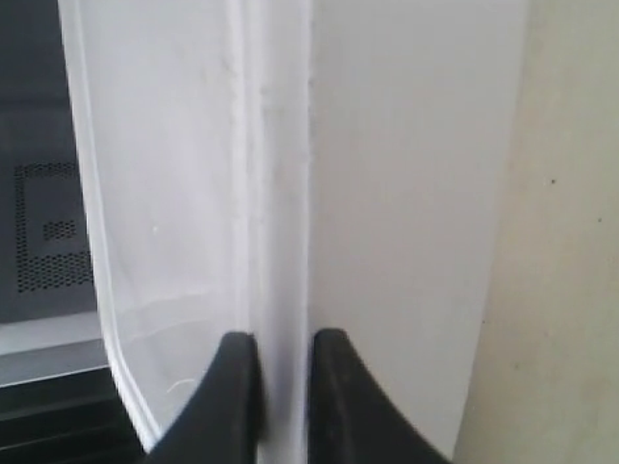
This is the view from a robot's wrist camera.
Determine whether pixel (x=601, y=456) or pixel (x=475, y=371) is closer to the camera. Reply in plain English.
That's pixel (x=601, y=456).
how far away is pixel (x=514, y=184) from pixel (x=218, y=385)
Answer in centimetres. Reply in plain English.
My estimate is 15.2 cm.
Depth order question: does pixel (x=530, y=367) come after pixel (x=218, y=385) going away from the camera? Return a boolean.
true
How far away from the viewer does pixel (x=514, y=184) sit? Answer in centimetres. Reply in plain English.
That's 21.8 cm.
